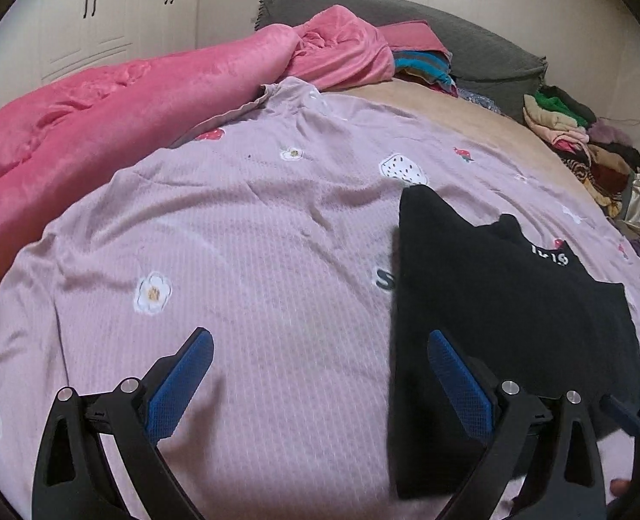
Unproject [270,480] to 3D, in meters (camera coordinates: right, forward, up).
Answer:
(-0.025, 0.096, -0.110)

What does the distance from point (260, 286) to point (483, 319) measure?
16.2 cm

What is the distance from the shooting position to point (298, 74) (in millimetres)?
575

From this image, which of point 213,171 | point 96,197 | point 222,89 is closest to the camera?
point 96,197

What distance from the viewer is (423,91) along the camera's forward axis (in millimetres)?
1010

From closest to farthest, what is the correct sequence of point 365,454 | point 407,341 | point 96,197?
point 365,454 → point 407,341 → point 96,197

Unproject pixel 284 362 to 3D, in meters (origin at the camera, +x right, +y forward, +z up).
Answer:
(-0.021, 0.147, -0.060)

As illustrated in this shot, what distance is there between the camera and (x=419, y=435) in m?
0.113

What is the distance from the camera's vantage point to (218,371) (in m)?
0.136

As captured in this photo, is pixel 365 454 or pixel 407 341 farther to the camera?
pixel 407 341

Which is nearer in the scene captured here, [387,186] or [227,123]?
[387,186]

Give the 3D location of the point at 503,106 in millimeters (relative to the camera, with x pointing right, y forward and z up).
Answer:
(1303, 1297, 1084)

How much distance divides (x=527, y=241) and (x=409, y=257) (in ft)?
0.600

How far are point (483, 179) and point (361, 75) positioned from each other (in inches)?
27.42

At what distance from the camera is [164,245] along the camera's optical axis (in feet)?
0.633

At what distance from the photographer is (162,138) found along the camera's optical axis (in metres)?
0.279

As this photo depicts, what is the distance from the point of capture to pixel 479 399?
64mm

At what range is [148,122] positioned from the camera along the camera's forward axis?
0.253m

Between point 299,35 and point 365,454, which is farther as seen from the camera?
point 299,35

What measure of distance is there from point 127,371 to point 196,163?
0.779 ft

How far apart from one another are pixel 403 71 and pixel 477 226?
4.583 feet

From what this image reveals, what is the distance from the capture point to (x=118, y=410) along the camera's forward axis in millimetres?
50

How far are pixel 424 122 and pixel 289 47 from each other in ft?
1.292
